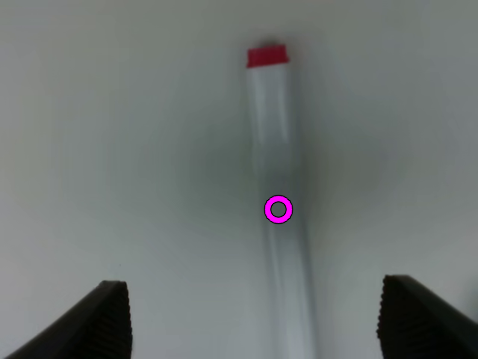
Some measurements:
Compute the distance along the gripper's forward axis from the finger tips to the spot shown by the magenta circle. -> 47 millimeters
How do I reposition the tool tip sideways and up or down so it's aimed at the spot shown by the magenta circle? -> 10 millimeters right, 3 millimeters up
